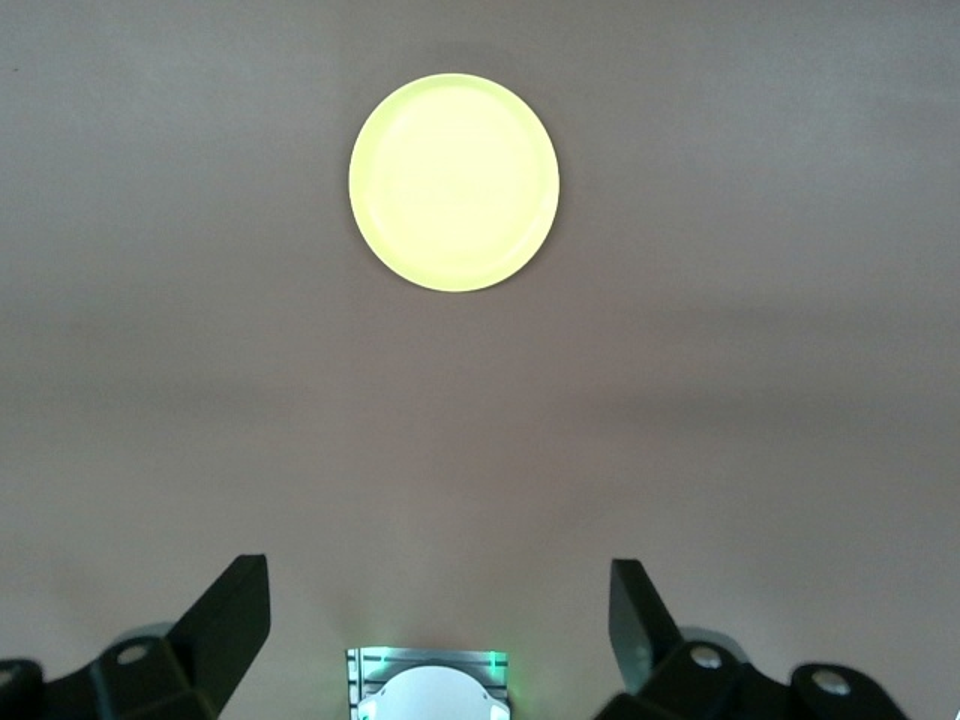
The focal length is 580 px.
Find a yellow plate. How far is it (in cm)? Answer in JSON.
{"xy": [455, 176], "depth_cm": 52.1}
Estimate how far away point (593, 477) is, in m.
0.616
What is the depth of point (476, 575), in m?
0.656
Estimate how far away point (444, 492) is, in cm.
62.3
